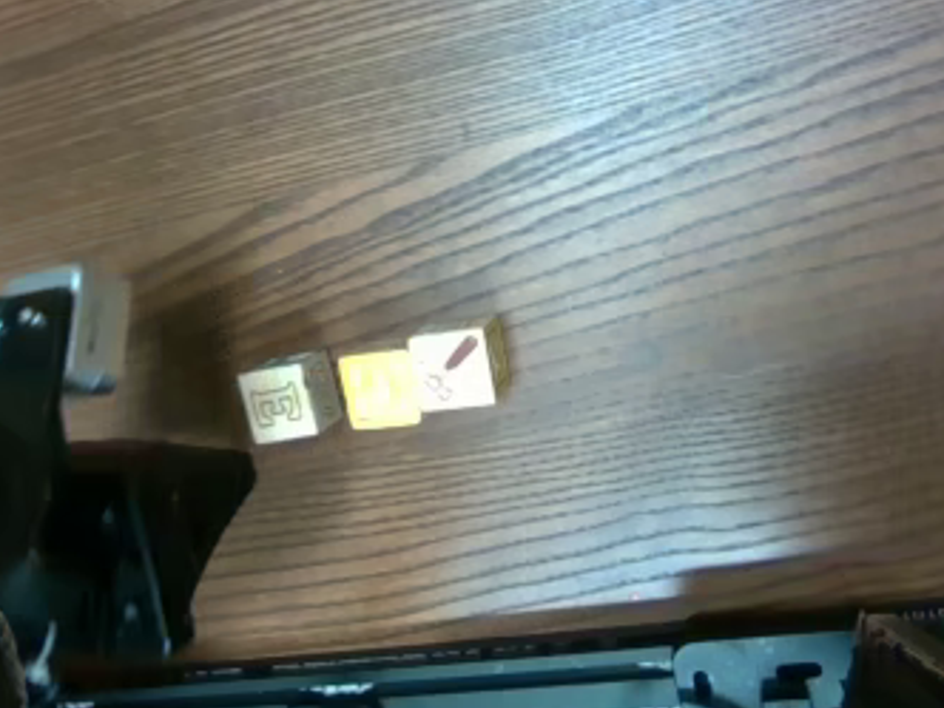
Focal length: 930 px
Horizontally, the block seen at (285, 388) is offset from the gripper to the left.
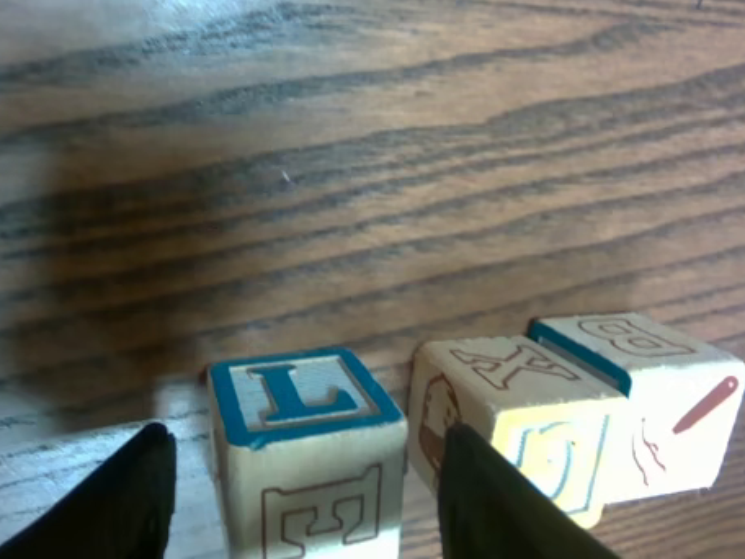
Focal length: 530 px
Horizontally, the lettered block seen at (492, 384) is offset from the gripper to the right.
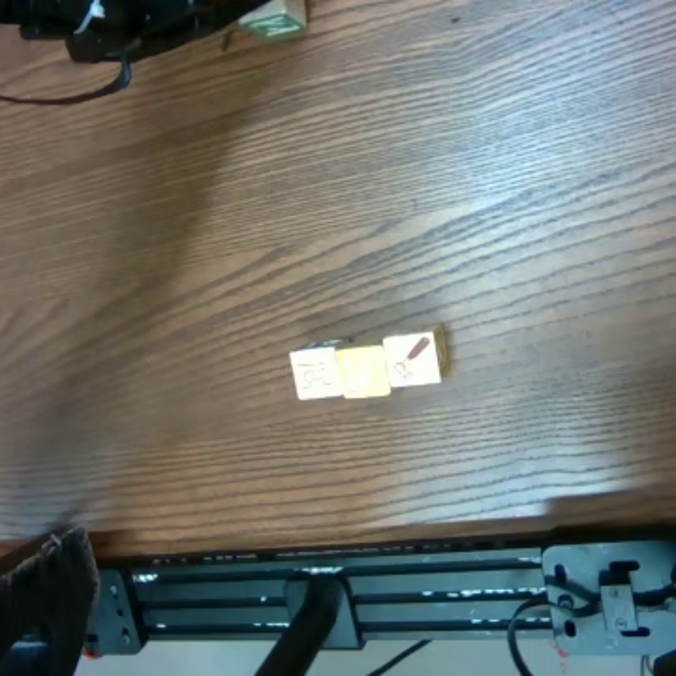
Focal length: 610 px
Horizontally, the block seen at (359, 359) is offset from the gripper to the left.
